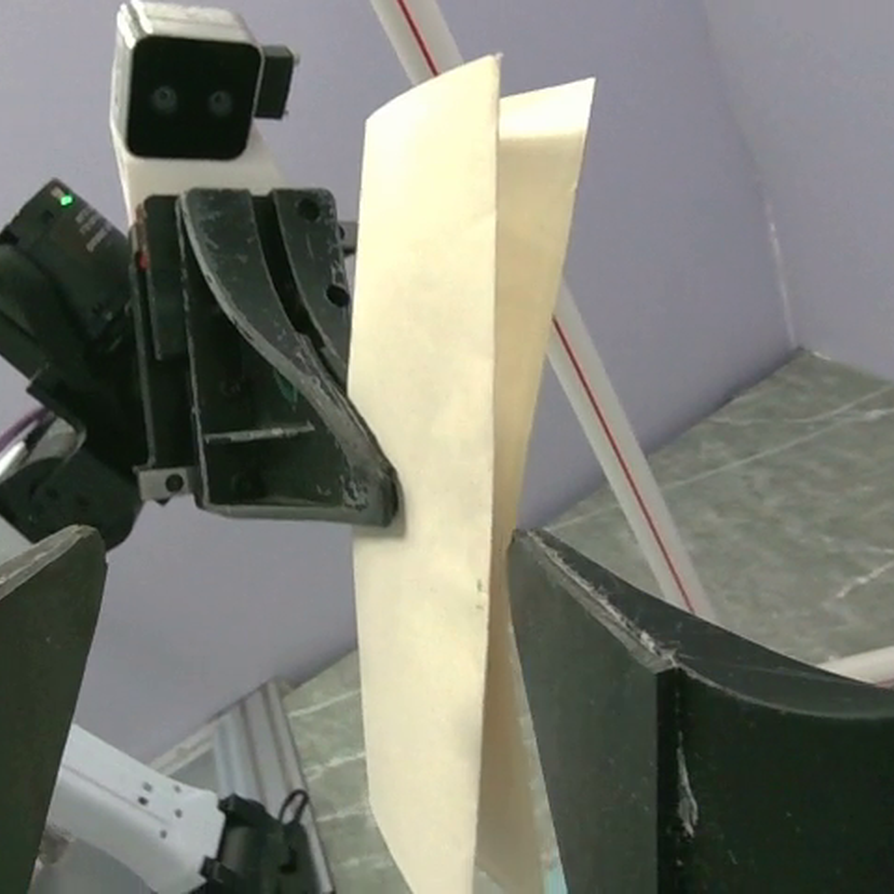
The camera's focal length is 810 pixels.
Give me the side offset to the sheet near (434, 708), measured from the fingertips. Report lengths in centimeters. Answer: Right: 2.8 centimeters
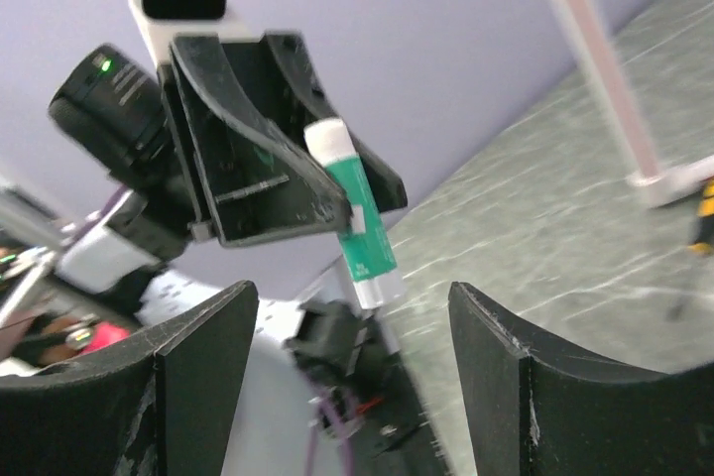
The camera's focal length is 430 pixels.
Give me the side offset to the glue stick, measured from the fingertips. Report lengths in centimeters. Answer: Right: 0.3 centimeters
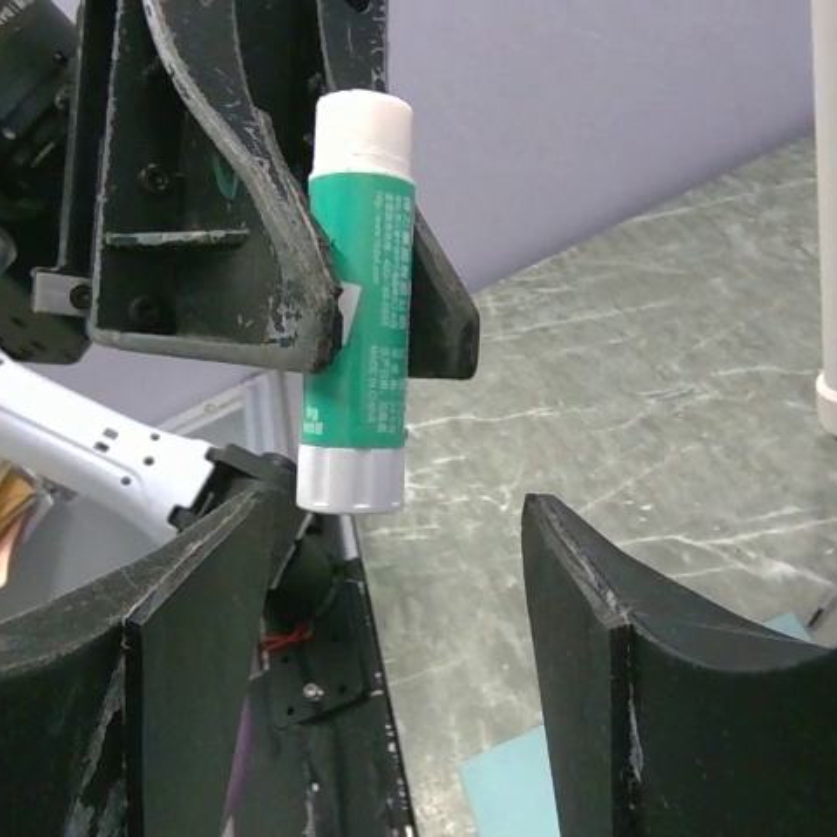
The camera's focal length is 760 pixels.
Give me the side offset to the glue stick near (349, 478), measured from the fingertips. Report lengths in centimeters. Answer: Left: 0.7 centimeters
